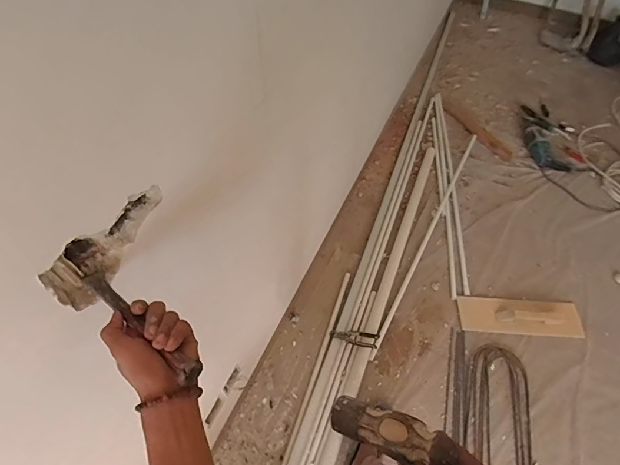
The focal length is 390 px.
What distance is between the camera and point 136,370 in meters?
0.399

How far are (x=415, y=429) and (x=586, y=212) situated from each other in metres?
2.128

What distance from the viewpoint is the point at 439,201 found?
1933 millimetres

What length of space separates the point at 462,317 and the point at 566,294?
0.485 meters

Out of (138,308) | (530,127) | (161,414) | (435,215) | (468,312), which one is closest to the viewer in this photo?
(161,414)

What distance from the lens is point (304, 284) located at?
1.704 metres

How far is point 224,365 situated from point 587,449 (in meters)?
1.287

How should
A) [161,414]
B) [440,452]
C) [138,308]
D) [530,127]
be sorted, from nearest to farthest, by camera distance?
[440,452] < [161,414] < [138,308] < [530,127]

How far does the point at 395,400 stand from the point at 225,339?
2.289 ft

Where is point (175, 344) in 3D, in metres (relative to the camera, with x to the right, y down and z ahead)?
(-0.141, 0.116, 0.410)

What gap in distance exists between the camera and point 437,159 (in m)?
2.103

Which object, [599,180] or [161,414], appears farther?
[599,180]

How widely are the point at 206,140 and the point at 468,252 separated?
1222 mm

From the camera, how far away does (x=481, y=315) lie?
5.294 feet

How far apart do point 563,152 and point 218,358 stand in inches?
82.48

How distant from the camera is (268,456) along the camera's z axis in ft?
4.400

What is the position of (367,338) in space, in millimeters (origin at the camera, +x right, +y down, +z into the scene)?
(224, 412, 1523)

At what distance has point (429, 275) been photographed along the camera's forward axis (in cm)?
172.8

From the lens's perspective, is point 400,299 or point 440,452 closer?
point 440,452

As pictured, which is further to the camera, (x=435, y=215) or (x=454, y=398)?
(x=435, y=215)

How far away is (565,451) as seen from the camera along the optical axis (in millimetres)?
1367

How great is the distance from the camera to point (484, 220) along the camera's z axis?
1769 mm

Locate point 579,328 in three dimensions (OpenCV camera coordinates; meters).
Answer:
(1.074, 0.384, 1.566)
